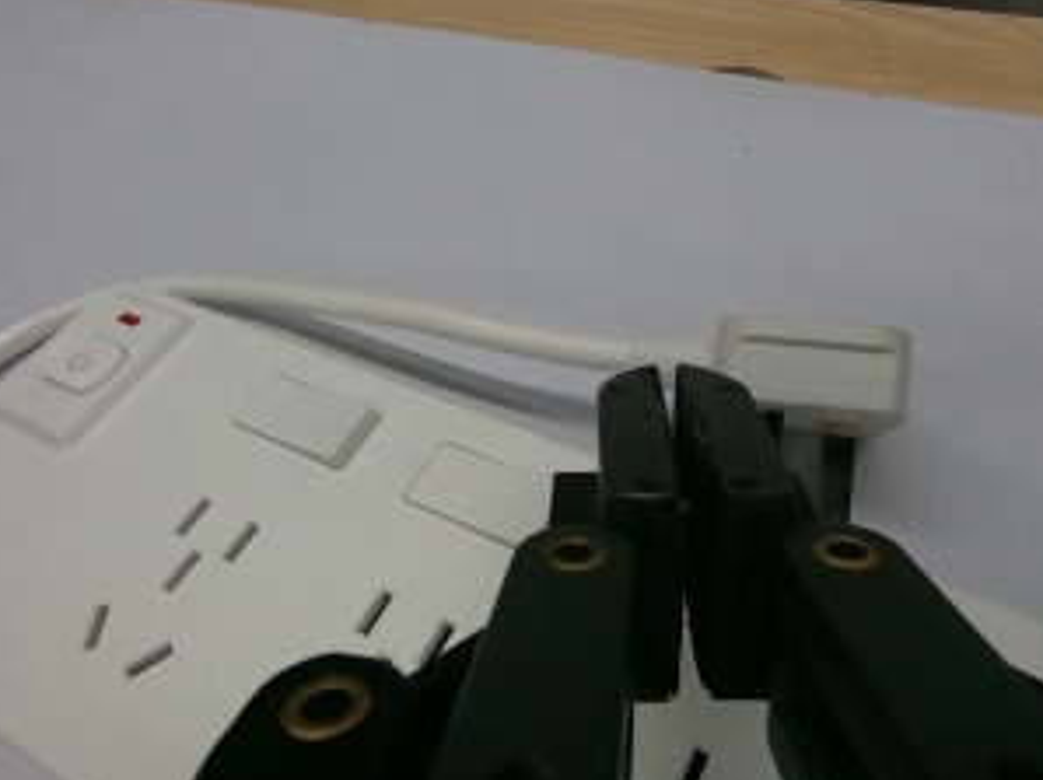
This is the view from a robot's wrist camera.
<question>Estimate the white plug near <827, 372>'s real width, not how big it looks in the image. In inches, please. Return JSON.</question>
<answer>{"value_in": 0.7}</answer>
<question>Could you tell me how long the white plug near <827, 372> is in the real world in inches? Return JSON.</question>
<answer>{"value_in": 1.3}</answer>
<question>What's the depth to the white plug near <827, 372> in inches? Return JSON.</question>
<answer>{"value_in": 5.3}</answer>
